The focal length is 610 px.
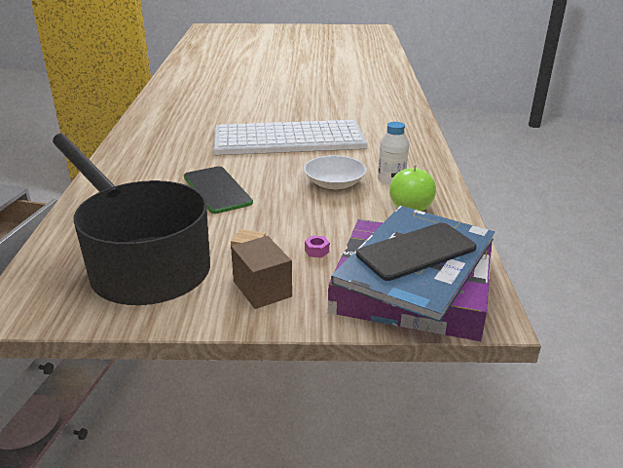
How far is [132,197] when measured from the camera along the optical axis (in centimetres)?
87.5

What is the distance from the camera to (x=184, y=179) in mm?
1087

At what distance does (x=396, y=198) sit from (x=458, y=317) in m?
0.29

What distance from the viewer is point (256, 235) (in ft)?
2.89

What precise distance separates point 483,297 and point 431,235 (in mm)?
118

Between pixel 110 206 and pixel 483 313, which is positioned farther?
pixel 110 206

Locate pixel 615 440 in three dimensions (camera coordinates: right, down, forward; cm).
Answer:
(77.3, 52.3, 154.3)

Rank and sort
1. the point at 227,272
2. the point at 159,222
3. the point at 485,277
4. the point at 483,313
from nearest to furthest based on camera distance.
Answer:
1. the point at 483,313
2. the point at 485,277
3. the point at 227,272
4. the point at 159,222

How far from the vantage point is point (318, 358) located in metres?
0.73

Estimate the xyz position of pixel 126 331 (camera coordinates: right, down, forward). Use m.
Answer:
(-0.225, 0.117, 0.737)

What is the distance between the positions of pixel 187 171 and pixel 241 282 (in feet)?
1.30

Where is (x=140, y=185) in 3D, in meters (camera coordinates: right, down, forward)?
(-0.245, -0.069, 0.870)

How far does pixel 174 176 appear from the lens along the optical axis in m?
1.10

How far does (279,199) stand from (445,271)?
37.0 cm

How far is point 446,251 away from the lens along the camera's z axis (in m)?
0.77

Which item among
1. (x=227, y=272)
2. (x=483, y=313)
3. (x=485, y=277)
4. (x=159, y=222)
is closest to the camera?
(x=483, y=313)

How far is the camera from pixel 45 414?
1580 mm

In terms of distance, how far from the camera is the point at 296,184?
3.521ft

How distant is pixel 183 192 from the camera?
0.87m

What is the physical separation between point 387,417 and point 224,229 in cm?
88.9

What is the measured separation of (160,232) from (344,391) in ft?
3.08

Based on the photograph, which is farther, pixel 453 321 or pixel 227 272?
pixel 227 272
